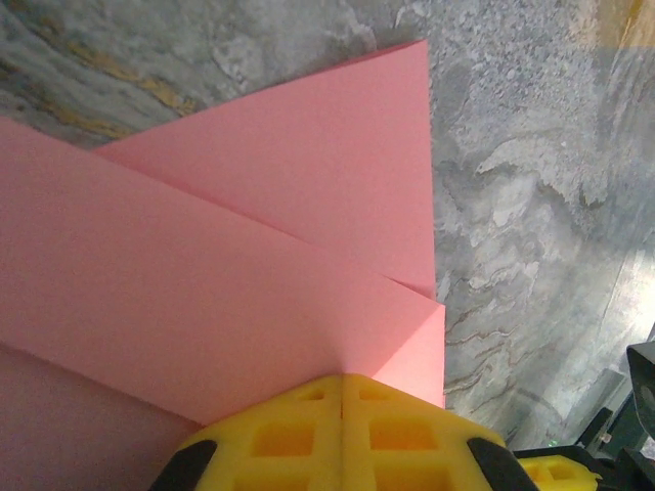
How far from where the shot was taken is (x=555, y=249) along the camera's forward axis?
0.161 metres

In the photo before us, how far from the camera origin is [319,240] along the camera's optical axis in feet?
0.233

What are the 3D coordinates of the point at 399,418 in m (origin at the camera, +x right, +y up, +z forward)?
(0.012, -0.031, 0.071)

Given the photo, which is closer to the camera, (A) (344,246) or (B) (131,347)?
(B) (131,347)

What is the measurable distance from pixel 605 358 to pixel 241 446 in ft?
1.218

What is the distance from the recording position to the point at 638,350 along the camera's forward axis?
168 mm

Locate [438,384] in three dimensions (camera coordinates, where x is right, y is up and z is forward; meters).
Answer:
(0.033, -0.042, 0.123)

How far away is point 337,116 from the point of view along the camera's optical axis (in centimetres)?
6.5

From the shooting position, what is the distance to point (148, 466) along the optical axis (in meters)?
0.064

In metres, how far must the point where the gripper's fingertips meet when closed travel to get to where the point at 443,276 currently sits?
0.043

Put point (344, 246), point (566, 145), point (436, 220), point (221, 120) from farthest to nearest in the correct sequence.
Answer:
point (566, 145), point (436, 220), point (344, 246), point (221, 120)

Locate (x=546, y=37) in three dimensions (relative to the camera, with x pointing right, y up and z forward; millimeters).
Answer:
(55, 54, 103)

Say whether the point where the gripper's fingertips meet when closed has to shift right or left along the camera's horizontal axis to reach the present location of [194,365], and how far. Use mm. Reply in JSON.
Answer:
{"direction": "left", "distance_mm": 23}

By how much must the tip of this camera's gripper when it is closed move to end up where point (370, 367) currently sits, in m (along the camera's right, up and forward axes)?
(0.008, 0.007, 0.000)

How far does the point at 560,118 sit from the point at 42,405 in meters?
0.144

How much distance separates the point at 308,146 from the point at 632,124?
17.9 cm

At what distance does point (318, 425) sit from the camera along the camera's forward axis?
6.9 centimetres

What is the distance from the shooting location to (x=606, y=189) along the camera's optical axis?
0.180m

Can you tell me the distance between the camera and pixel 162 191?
0.051 meters

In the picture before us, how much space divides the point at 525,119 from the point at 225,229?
0.092 meters

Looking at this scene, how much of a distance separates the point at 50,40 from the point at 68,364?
0.123 feet

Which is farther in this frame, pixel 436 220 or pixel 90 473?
pixel 436 220

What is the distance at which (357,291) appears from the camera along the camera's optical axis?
8.1cm

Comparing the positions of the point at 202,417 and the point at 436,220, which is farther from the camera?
the point at 436,220

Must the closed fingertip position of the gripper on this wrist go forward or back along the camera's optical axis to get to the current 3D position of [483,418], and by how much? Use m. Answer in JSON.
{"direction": "forward", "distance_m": 0.082}

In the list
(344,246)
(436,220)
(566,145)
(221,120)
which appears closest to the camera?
(221,120)

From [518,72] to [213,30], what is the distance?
8.1 cm
